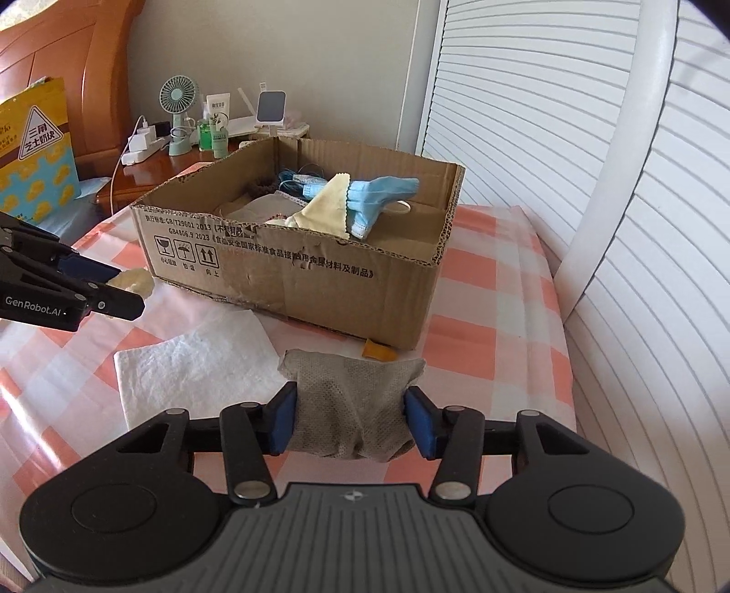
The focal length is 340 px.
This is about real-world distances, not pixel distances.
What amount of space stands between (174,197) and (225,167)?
8.1cm

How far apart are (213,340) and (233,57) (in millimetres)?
908

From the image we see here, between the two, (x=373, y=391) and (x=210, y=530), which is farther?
(x=373, y=391)

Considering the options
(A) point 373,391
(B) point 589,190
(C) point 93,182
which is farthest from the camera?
(C) point 93,182

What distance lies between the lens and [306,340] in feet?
0.788

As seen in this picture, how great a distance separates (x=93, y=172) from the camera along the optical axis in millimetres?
648

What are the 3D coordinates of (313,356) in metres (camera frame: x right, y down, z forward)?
(-0.018, 0.020, 0.151)

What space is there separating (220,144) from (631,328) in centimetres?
79.3

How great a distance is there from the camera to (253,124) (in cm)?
76.3

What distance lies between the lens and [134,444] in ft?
0.236

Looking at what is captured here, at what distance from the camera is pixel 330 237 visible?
19.1 cm

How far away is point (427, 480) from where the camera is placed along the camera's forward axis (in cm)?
16.8

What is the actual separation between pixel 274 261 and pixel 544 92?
0.454 metres

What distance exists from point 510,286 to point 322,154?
27.6cm

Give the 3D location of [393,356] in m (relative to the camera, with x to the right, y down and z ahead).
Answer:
(0.027, 0.031, 0.231)

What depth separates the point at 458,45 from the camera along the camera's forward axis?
590 millimetres

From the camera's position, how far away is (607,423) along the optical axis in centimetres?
25.4

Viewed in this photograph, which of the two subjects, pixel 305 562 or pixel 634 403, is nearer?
pixel 305 562

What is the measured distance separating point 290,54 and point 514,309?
901mm

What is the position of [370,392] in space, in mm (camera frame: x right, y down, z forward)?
(7, 34, 141)

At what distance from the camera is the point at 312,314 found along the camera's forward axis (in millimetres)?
236

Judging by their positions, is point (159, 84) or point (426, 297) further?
point (159, 84)

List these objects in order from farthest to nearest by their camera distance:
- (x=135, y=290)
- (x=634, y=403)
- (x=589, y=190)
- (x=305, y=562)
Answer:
(x=589, y=190) > (x=634, y=403) > (x=135, y=290) > (x=305, y=562)
